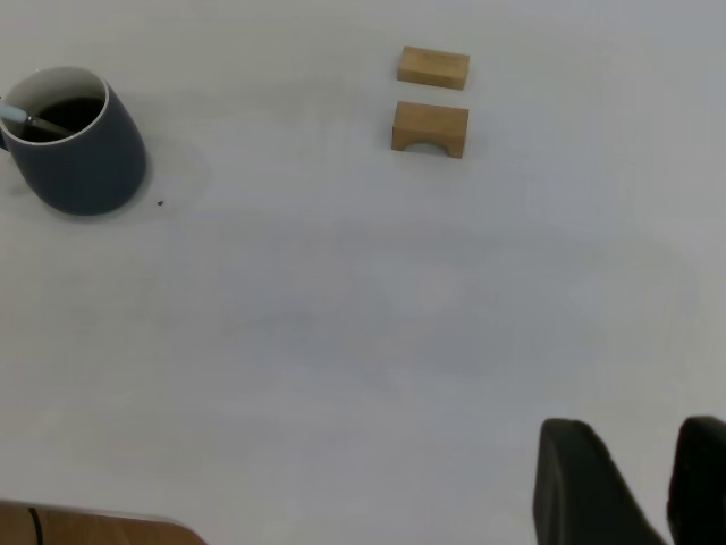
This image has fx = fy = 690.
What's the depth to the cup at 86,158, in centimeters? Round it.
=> Approximately 51 cm.
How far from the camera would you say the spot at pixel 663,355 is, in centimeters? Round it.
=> Approximately 50 cm.
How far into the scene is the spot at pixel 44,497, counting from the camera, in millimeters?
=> Approximately 450 mm.
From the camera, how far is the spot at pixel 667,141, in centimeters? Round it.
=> Approximately 59 cm.
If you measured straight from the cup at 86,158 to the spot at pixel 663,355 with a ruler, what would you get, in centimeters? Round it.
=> Approximately 44 cm.
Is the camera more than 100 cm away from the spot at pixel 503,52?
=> Nope.
